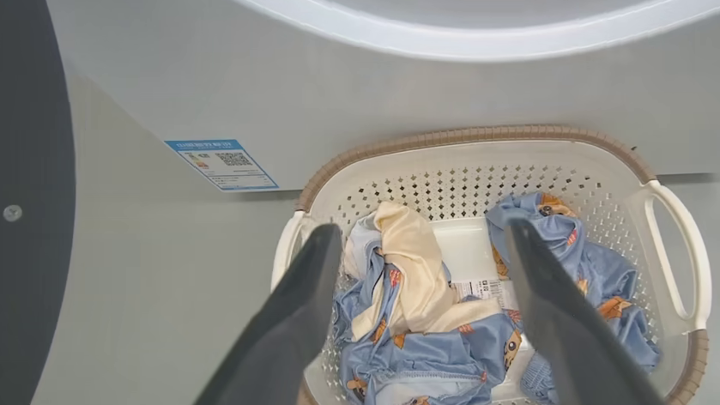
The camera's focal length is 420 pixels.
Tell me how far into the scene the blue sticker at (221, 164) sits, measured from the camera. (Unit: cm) 42.3
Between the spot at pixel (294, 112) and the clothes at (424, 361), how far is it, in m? 0.230
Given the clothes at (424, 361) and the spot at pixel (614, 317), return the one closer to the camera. spot at pixel (614, 317)
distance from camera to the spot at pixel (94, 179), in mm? 551
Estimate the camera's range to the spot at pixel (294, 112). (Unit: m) 0.333
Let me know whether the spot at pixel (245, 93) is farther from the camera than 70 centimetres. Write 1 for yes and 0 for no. 0
